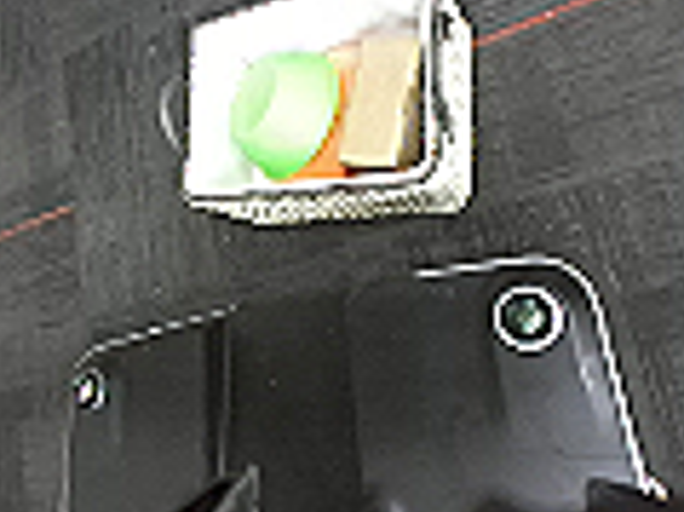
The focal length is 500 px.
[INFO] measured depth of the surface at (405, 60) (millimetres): 625
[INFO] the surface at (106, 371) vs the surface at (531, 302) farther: surface at (106, 371)
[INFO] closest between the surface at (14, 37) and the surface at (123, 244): surface at (123, 244)
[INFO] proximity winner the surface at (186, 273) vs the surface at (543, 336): surface at (543, 336)
